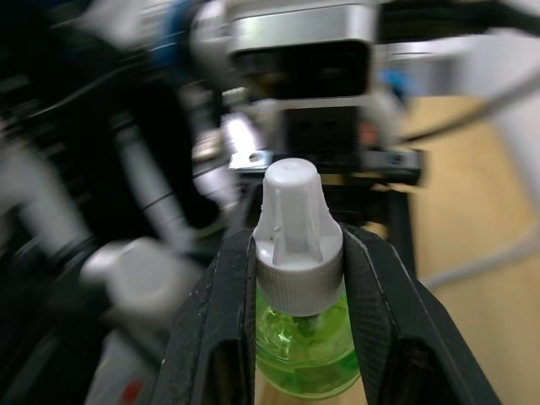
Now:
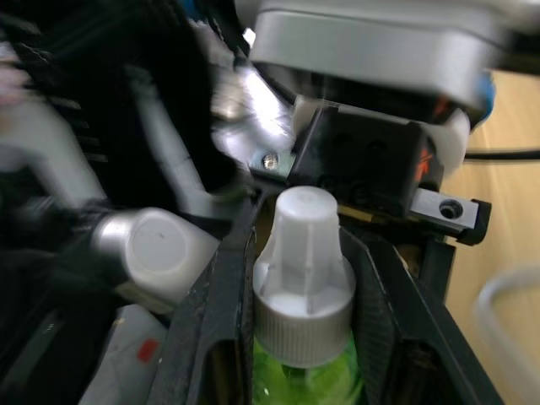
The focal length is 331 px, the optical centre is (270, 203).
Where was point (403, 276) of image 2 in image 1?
on the gripper
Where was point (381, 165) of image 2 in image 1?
moved
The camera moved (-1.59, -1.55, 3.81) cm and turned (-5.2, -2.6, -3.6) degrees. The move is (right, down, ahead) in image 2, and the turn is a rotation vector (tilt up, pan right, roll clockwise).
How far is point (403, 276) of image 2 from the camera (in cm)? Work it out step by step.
In image 1: it moves with the camera, so can't triangulate
Estimated depth ≈ 6.8 cm
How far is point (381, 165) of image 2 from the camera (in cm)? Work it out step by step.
In image 1: it moved, so can't triangulate
Estimated depth ≈ 9.9 cm
